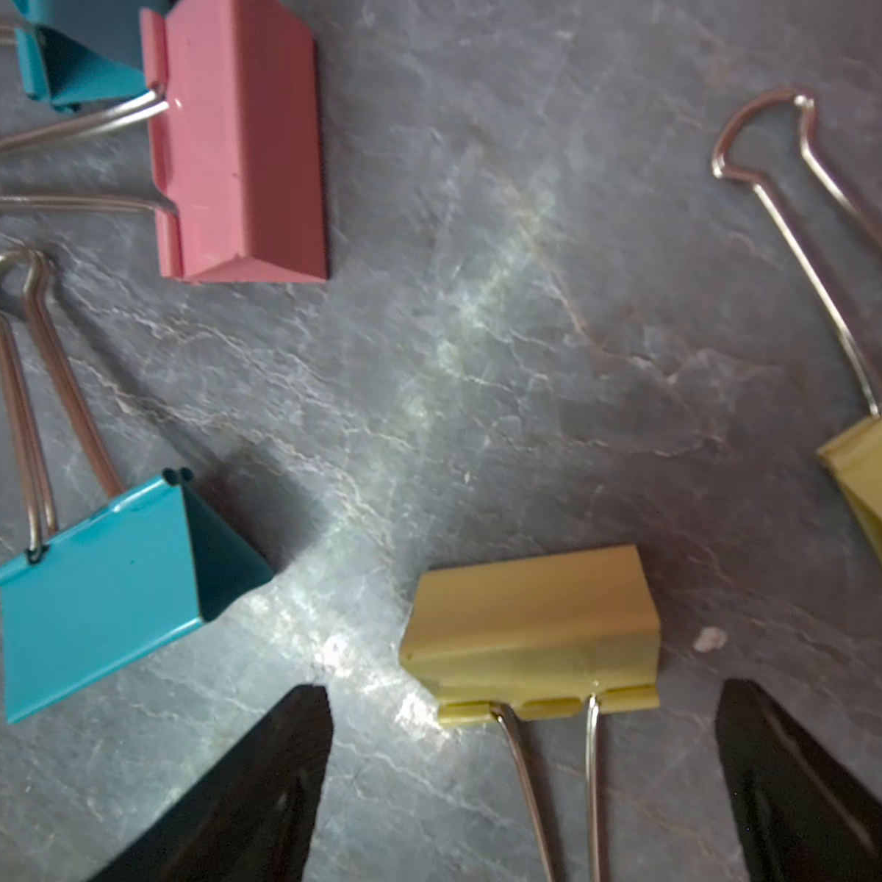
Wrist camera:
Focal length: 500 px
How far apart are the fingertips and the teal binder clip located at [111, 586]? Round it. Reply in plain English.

roughly 4 inches

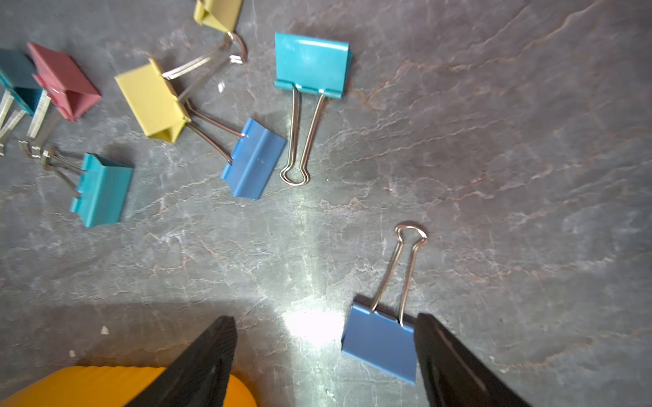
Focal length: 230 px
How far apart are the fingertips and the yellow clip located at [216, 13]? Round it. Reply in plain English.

roughly 8 inches

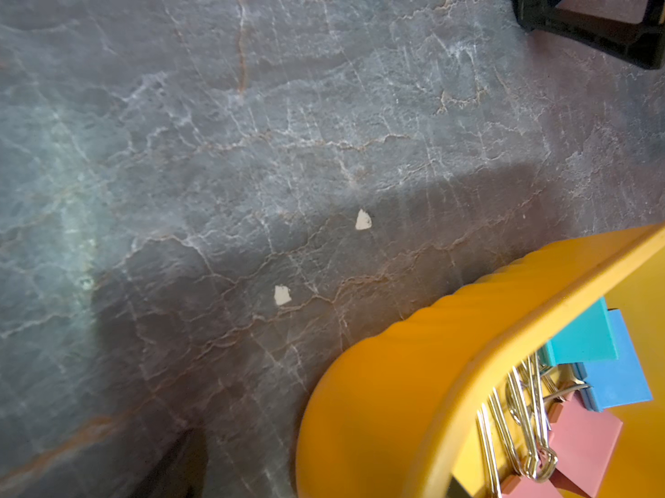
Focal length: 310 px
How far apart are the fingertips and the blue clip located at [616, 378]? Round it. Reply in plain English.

roughly 8 inches

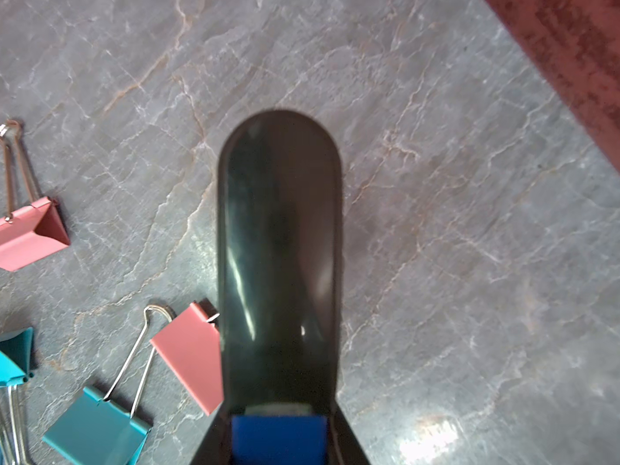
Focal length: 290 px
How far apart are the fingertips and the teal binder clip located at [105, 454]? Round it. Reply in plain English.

roughly 6 inches

